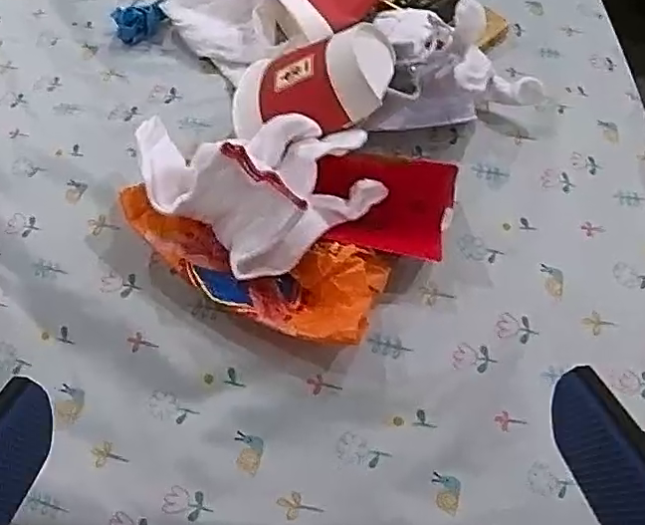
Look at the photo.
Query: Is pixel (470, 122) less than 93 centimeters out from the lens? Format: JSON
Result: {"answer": true}
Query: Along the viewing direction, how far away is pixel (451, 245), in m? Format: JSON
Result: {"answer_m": 0.35}
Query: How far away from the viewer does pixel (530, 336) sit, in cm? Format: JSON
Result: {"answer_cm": 32}
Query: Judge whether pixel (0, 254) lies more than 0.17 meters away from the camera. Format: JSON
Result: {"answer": true}
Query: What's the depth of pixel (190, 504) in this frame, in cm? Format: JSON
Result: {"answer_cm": 28}
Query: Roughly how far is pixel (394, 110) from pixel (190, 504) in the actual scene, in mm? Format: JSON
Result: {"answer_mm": 247}
